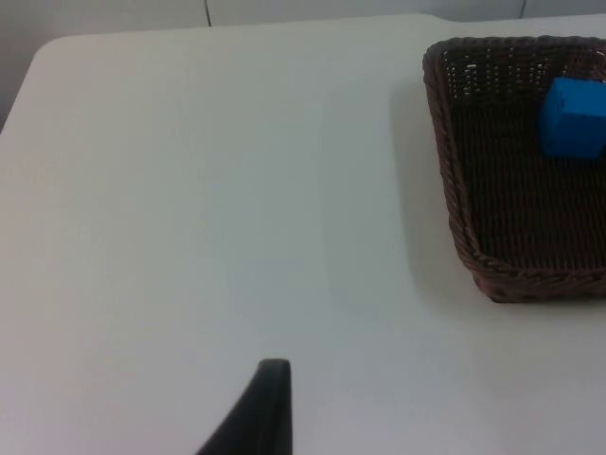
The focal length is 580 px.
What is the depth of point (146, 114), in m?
0.632
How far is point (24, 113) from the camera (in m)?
0.639
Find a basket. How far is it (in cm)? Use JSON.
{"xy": [464, 237], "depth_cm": 42.0}
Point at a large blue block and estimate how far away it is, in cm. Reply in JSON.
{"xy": [574, 118], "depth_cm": 50.5}
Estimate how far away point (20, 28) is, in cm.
72.5
